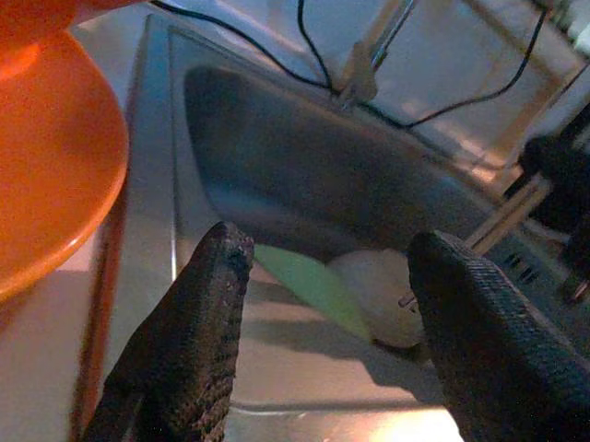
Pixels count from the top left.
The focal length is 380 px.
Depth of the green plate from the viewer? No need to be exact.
approximately 45 centimeters

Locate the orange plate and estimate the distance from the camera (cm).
x=51, y=166, 14 centimeters

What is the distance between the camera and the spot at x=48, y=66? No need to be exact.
approximately 16 centimeters

